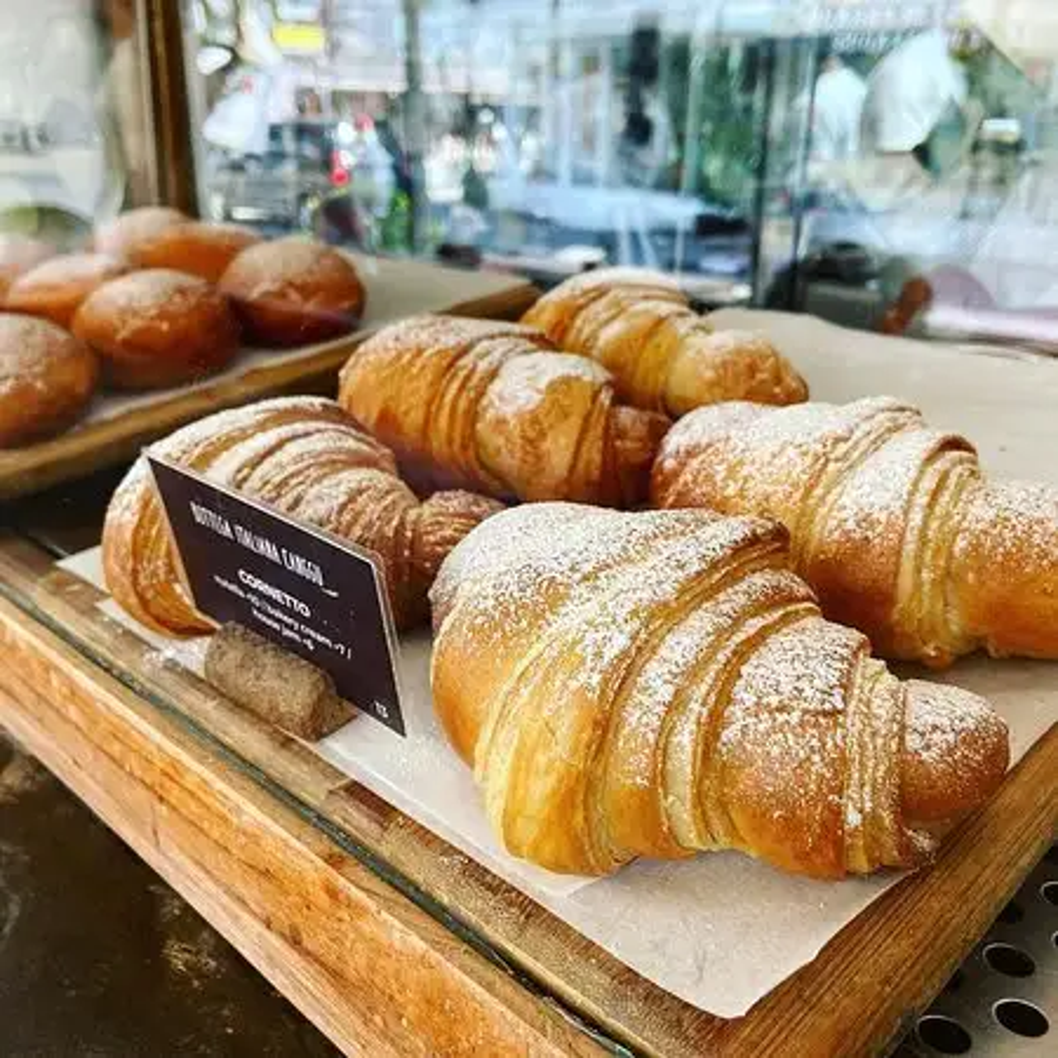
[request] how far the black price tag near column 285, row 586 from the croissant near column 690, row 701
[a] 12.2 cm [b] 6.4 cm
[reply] a
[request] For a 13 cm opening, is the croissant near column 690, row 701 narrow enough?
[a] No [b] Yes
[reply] b
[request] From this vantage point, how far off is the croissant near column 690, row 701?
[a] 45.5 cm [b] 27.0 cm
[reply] a
